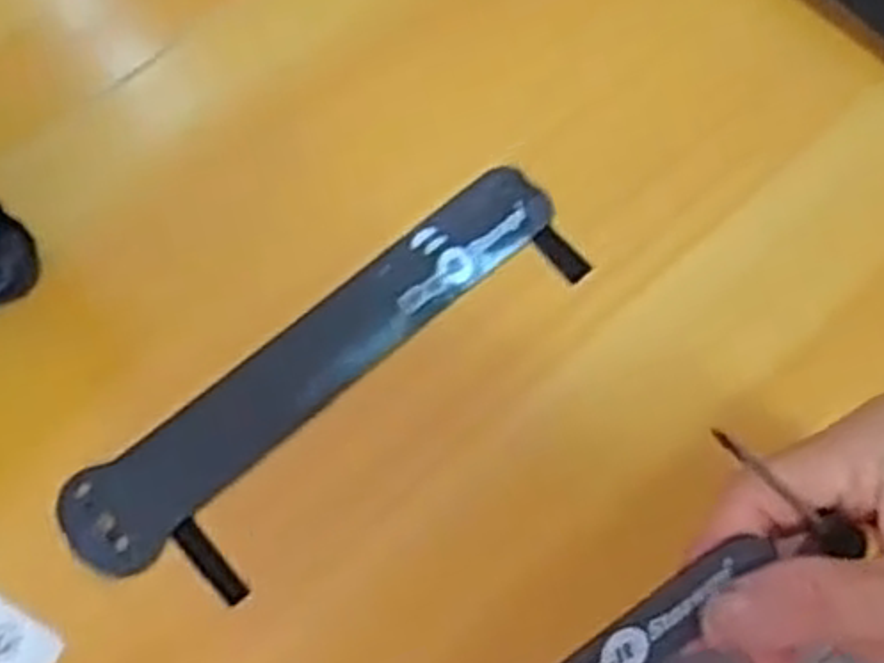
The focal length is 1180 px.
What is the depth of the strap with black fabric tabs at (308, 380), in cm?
41.8
